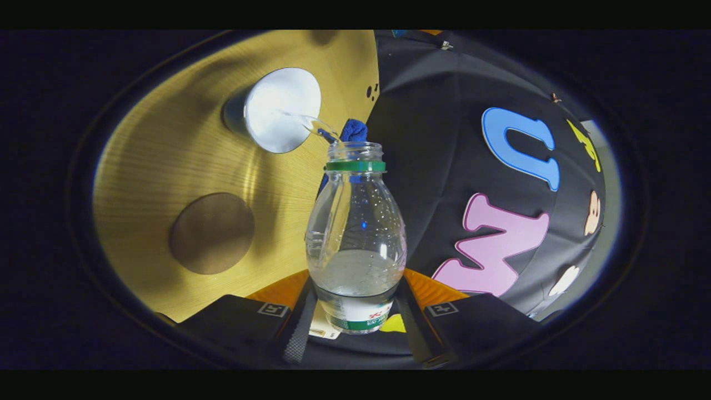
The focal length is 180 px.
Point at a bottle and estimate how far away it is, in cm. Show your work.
Location: (356, 248)
Edges: (305, 240), (405, 233)
Span in the image = sqrt((405 - 305)^2 + (240 - 233)^2) = 100 px
True span ≈ 5.9 cm
Distance from the camera = focal length * true span / span in the image = 180 * 5.9 / 100 = 10.6 cm
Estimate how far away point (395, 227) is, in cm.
10.2
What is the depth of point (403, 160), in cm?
57.2
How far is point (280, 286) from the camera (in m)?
0.111
